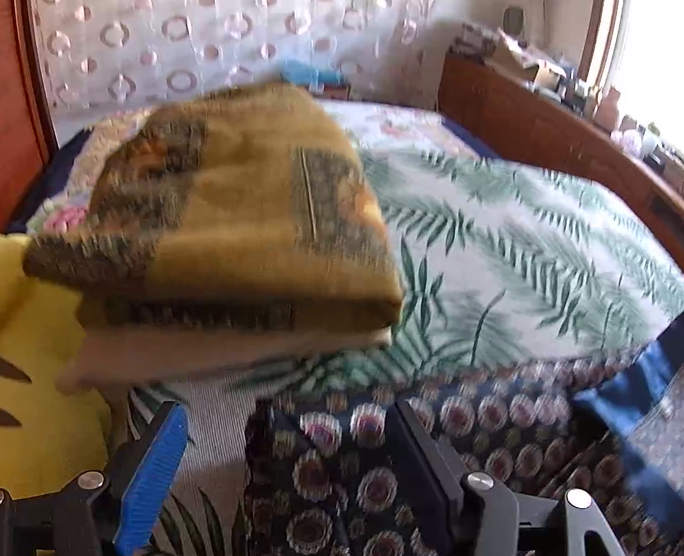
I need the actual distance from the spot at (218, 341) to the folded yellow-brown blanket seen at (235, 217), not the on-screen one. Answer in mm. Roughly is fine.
57 mm
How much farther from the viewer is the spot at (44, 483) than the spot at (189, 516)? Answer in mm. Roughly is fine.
67 mm
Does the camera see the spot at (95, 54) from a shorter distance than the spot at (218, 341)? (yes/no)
No
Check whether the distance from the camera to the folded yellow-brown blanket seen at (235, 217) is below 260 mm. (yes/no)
Yes
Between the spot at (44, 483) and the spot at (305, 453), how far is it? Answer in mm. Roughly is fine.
246 mm
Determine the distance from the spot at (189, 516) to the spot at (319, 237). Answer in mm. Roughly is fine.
128 mm
